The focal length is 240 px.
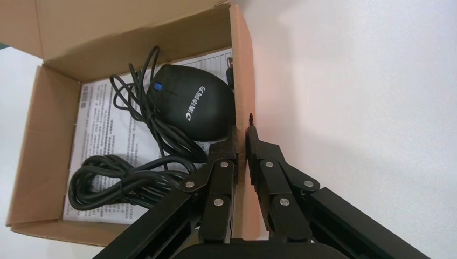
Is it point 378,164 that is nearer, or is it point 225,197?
point 225,197

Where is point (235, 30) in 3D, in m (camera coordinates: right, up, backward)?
(0.003, 0.066, -0.153)

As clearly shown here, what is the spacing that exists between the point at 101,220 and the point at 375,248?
252 millimetres

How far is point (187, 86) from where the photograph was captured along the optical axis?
186 mm

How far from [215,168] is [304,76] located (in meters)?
0.117

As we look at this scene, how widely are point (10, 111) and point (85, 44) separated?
0.775 feet

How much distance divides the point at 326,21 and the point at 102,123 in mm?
244

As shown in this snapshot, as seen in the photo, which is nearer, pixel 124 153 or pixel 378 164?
pixel 378 164

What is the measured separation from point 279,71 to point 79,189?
223 millimetres

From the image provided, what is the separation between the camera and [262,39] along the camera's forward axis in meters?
0.203

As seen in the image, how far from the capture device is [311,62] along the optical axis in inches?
7.24

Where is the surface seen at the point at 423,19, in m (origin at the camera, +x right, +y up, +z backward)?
(0.132, 0.076, -0.158)

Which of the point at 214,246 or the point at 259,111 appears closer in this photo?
the point at 214,246

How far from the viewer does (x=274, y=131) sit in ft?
0.622

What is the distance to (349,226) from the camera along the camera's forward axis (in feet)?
0.253

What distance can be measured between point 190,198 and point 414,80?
0.541ft

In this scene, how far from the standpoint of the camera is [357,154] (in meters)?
0.165

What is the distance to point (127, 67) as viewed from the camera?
25.3 cm

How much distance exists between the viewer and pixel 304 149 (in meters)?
0.179

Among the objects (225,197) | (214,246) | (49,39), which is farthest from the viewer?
(49,39)

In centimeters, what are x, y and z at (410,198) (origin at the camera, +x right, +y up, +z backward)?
(11.7, -4.2, -15.0)

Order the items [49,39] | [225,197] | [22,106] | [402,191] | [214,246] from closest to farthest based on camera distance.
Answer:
[214,246], [225,197], [402,191], [49,39], [22,106]

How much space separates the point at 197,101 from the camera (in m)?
0.181
